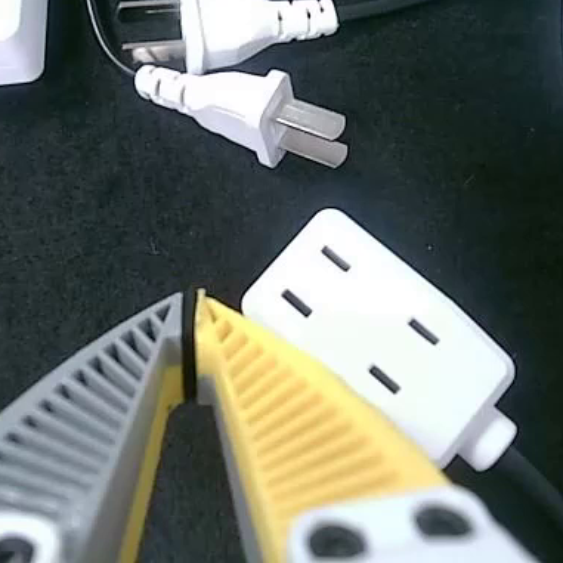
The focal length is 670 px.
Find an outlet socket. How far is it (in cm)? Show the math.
Location: (381, 350)
Edge pixels: (281, 252), (511, 439)
Apparent size = sqrt((511 - 281)^2 + (439 - 252)^2) = 296 px
True size: about 5.6 cm
Distance from the camera = focal length * true size / apparent size = 670 * 5.6 / 296 = 12.7 cm
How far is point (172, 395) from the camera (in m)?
0.117
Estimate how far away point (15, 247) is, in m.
0.160
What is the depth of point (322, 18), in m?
0.165
